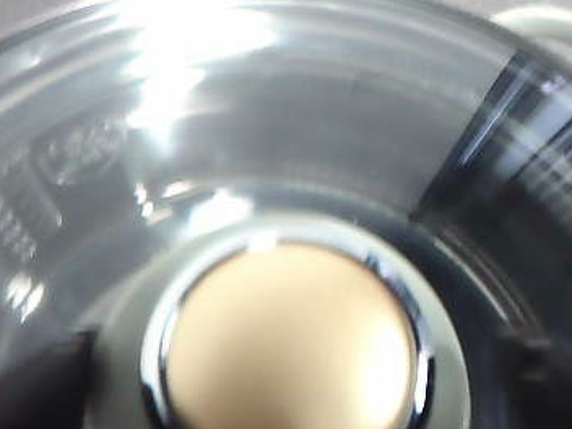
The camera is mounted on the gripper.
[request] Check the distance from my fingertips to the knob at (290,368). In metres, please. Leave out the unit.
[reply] 0.015
